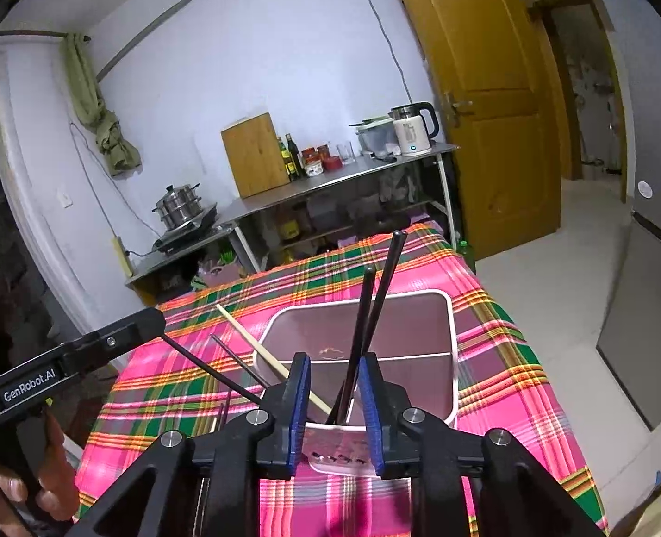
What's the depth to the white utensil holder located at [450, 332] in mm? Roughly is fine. Depth: 165 mm.
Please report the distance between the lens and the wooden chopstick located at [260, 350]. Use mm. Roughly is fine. Depth: 213 mm.
